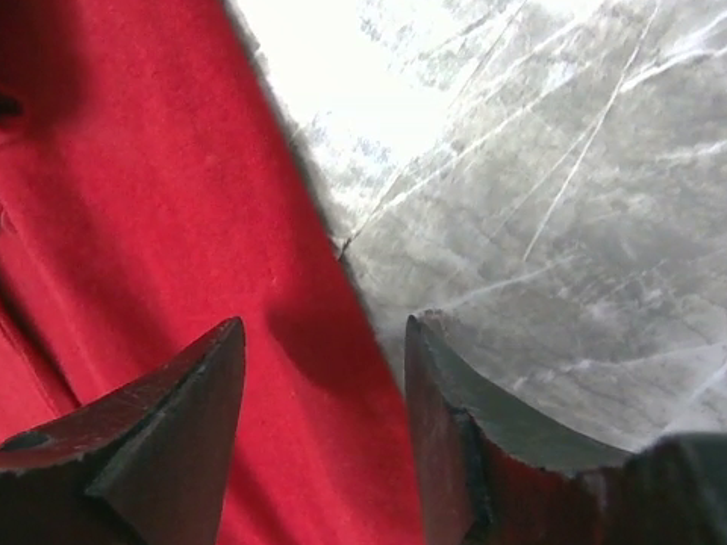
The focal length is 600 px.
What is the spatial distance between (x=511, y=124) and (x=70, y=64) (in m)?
0.12

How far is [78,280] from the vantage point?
176 millimetres

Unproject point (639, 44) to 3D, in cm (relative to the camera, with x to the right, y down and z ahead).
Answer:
(4.9, -4.0, 10.5)

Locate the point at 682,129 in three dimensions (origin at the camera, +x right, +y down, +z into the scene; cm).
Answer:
(5.7, -2.6, 10.8)

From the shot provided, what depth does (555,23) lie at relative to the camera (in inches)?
4.29

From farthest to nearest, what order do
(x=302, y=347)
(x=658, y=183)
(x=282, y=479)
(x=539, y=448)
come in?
(x=282, y=479) → (x=302, y=347) → (x=658, y=183) → (x=539, y=448)

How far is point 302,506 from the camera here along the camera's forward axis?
19.1cm

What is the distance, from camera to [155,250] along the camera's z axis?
0.17m

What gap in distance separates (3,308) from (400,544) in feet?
0.55

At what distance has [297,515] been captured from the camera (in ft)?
0.64

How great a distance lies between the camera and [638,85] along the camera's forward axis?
4.24 inches

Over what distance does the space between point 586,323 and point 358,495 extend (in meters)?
0.08

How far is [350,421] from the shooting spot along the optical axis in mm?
163

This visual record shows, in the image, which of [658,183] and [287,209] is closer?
[658,183]

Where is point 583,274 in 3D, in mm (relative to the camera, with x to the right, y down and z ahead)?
(46, 0, 127)

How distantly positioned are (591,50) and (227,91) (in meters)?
0.08

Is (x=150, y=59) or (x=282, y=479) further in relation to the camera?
(x=282, y=479)

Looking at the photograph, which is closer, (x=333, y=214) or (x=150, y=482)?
(x=150, y=482)

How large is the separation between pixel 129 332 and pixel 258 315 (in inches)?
1.87

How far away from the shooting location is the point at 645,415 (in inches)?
5.30

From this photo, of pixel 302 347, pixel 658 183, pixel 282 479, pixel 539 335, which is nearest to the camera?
pixel 658 183

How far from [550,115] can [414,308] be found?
0.06m

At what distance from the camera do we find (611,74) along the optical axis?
0.11m
